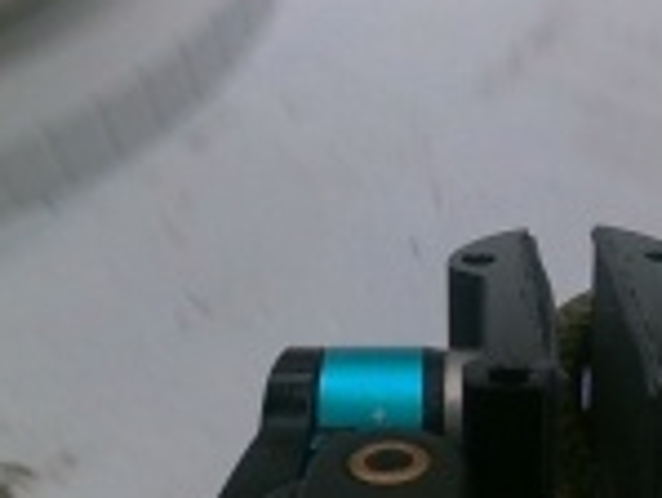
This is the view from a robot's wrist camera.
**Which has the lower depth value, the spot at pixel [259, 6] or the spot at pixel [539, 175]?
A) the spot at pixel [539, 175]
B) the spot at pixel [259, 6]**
A

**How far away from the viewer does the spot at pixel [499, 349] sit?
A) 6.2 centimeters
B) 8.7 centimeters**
B

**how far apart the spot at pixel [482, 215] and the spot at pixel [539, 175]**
1.5 centimeters.

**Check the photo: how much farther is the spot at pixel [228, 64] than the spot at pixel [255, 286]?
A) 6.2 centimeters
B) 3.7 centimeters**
B

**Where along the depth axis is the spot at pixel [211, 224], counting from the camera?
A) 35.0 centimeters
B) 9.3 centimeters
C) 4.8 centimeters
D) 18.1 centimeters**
D

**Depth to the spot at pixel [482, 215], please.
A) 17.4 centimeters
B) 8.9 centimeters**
A

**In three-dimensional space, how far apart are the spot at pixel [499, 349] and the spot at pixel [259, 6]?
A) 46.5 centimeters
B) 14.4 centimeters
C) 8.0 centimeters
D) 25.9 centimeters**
B

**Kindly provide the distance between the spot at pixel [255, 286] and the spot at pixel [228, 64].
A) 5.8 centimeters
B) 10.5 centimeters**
A

